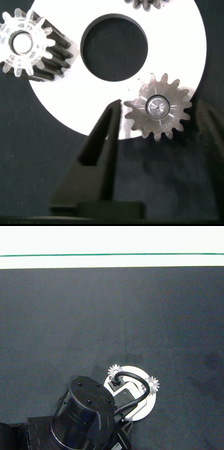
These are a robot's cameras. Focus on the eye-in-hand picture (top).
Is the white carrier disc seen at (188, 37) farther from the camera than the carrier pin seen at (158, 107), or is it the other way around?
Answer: The white carrier disc.
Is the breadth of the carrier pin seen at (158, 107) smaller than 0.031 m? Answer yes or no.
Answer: Yes.
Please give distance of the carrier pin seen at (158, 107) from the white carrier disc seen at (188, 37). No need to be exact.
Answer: 0.06 m.
